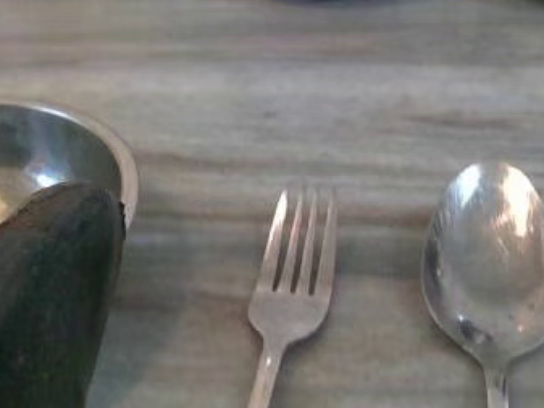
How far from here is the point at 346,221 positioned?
0.230 m

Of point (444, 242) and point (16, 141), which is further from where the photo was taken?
point (16, 141)

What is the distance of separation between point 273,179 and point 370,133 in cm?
5.4

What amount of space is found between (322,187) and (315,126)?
1.90 inches

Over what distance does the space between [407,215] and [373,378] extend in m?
0.072

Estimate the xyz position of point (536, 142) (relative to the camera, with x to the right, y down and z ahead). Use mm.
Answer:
(108, -25, 266)

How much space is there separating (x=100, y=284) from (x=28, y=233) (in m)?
0.015

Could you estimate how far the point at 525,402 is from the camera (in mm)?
166

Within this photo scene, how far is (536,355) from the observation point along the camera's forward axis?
0.583ft

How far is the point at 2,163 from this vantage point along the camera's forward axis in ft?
0.789

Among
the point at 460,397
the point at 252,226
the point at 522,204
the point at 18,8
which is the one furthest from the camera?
the point at 18,8

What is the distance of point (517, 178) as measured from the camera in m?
0.201

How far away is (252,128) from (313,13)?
0.476ft

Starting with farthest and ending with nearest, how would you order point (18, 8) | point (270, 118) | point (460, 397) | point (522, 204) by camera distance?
point (18, 8)
point (270, 118)
point (522, 204)
point (460, 397)

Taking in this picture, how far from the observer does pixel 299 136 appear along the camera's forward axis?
11.03 inches

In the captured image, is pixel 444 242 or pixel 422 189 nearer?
pixel 444 242

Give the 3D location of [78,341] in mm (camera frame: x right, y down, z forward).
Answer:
(-24, 17, 80)

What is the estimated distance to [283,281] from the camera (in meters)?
0.205

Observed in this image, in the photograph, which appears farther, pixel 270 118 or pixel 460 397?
pixel 270 118

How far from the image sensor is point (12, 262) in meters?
0.072

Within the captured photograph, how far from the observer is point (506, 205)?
195 mm

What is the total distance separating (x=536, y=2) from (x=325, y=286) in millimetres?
284

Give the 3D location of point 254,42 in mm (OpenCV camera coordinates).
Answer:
(-10, -92, 368)
